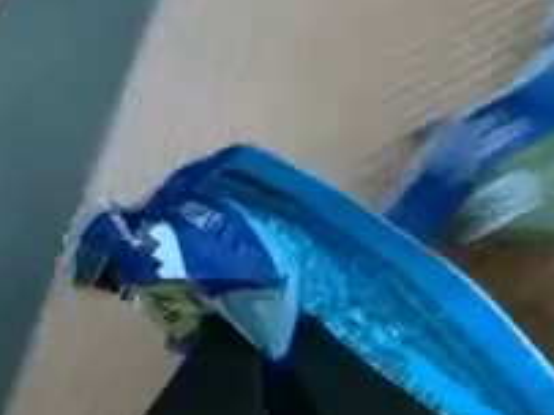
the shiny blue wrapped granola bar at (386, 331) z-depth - 0.118 m.
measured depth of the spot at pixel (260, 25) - 0.156 m.
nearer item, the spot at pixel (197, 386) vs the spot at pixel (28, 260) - The spot at pixel (197, 386).
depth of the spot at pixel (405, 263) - 0.119 m.
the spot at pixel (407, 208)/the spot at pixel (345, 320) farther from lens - The spot at pixel (407, 208).
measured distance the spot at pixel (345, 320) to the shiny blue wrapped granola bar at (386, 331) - 0.006 m.
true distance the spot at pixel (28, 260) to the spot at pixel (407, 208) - 0.062 m.
